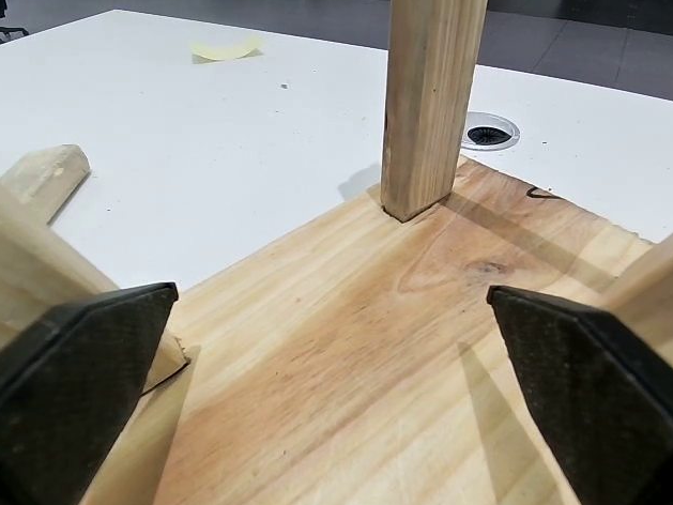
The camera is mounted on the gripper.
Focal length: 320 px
The point at (513, 137) vs the seat board at pixel (347, 318): is the first one nearer the camera? Return a boolean.
=> false
What is the distance between the camera and the point at (194, 111) (cm)? Round it.
=> Roughly 30 centimetres from the viewpoint.
Report the depth value at the point at (393, 185). (in cm) Round it.
=> 16 centimetres, roughly.
I'd like the distance from the camera to the point at (373, 395). (in cm) Round it.
=> About 10 centimetres from the camera.
Looking at this photo, what's the depth of the point at (263, 386) (cm)? Round it.
=> Somewhere near 11 centimetres.
In this image, which is closer: the point at (258, 135) or the point at (467, 55)?
=> The nearer one is the point at (467, 55).
